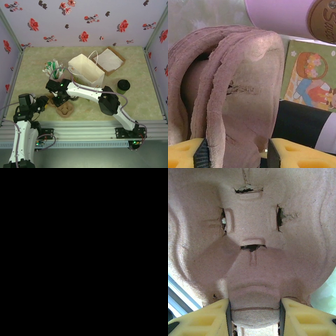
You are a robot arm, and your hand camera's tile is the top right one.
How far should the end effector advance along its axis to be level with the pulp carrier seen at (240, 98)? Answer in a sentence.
For the fingertips to be even with the pulp carrier seen at (240, 98), the arm must advance 7.1 centimetres.
